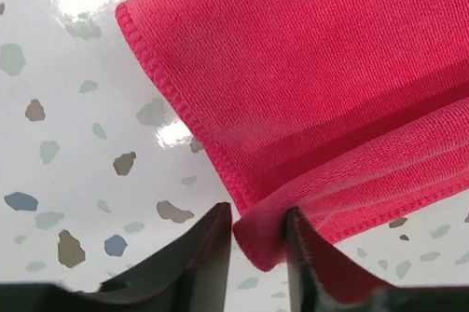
hand lateral shift for the pink towel located at x=359, y=72 (mm) = 41 to the right
camera depth of the pink towel located at x=359, y=72 (mm) = 145
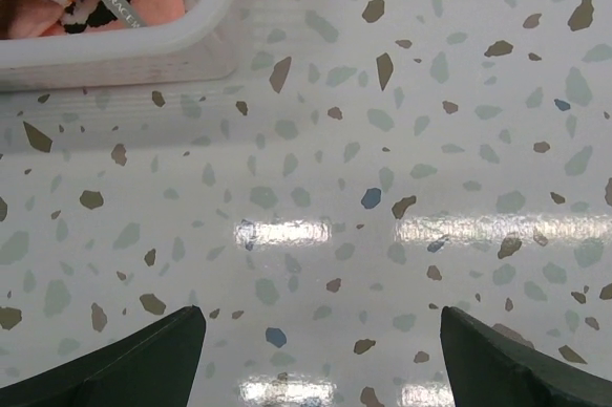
hand lateral shift for the cloth located at x=45, y=14 (mm) = 204 to the left
camera depth of the cloth located at x=45, y=14 (mm) = 293
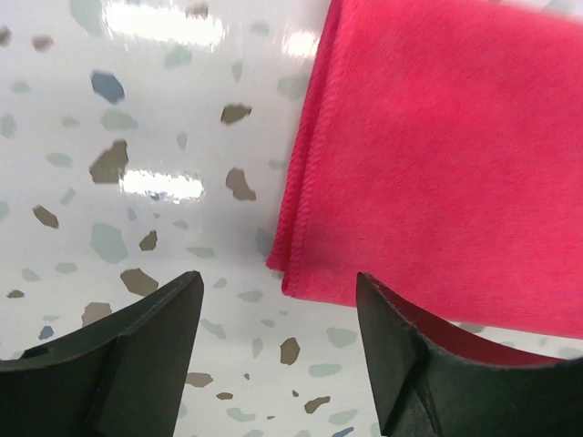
hand lateral shift for the pink towel located at x=435, y=175 (mm) = 77 to the right
camera depth of the pink towel located at x=435, y=175 (mm) = 174
